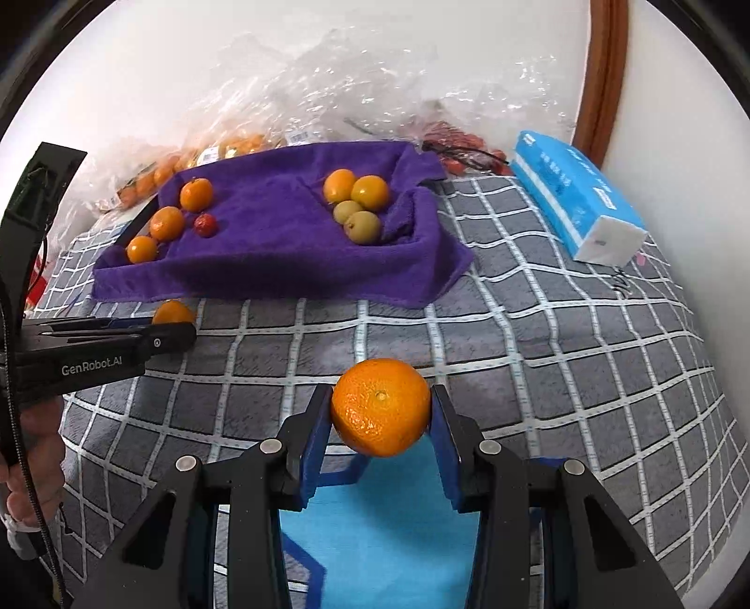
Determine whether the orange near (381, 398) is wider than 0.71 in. Yep.
